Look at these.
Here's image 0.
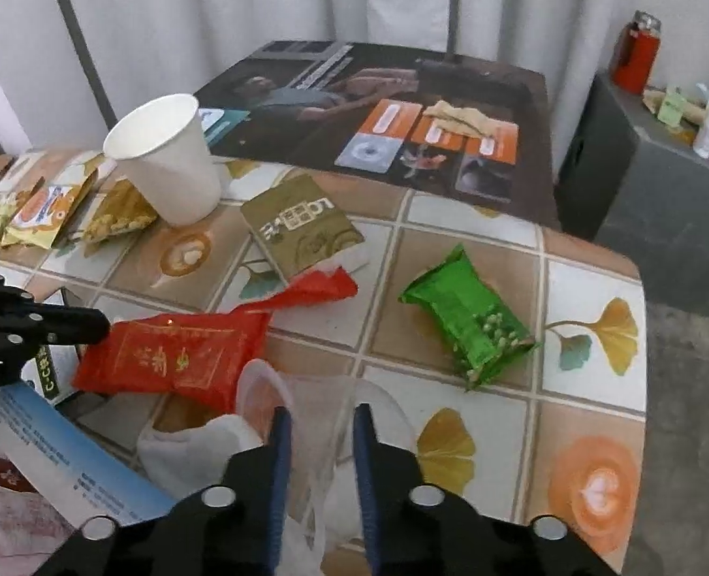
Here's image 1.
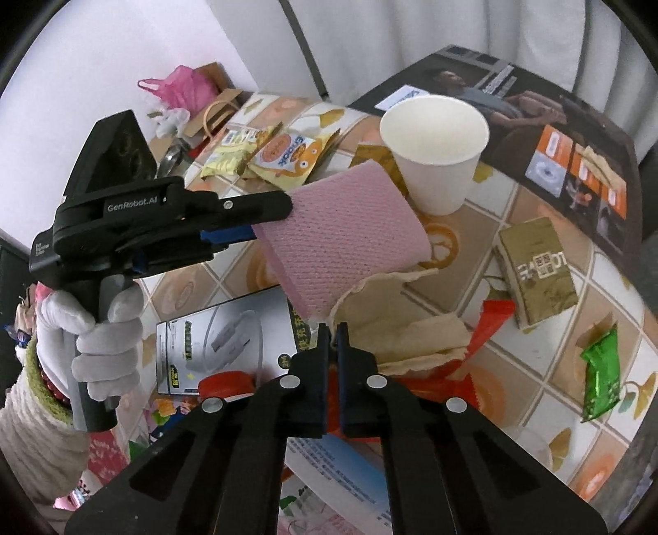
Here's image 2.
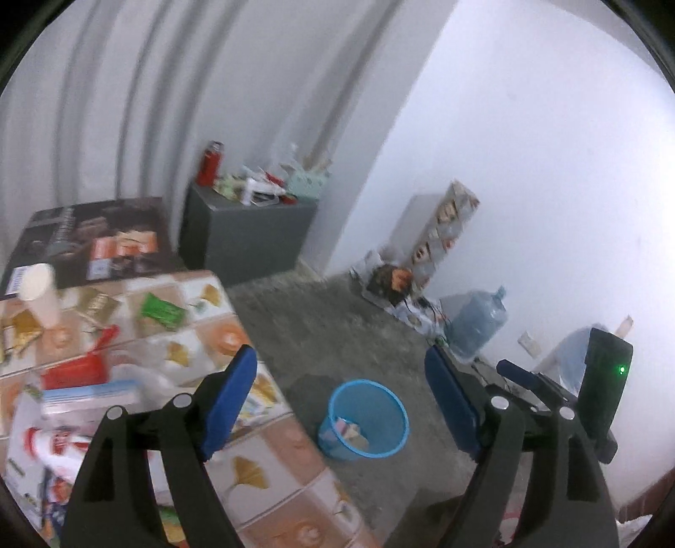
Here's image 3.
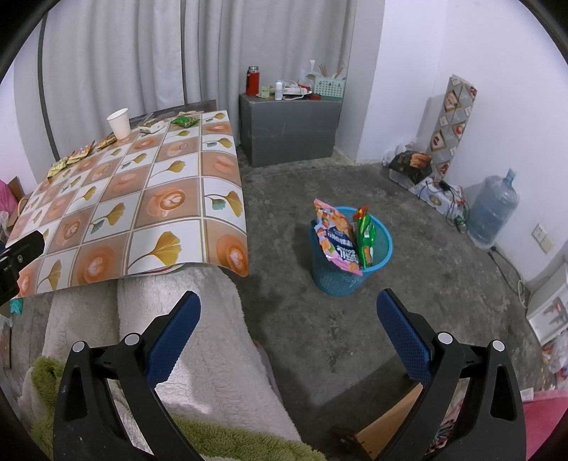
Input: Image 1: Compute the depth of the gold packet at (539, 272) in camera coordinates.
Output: approx. 13.4cm
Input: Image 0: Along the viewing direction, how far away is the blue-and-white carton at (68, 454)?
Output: approx. 11.0cm
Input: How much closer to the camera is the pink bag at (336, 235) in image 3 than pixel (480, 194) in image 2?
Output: 72.4cm
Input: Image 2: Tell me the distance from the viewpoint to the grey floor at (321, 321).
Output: approx. 121.4cm
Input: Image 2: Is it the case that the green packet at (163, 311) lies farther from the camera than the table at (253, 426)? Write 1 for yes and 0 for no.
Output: 1
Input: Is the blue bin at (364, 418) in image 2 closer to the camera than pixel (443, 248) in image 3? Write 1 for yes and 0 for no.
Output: 1
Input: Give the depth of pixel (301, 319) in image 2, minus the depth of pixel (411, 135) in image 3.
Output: -23.2cm
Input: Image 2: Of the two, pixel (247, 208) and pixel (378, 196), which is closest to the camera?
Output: pixel (247, 208)
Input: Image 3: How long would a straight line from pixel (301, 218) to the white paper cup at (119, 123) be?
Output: approx. 85.1cm
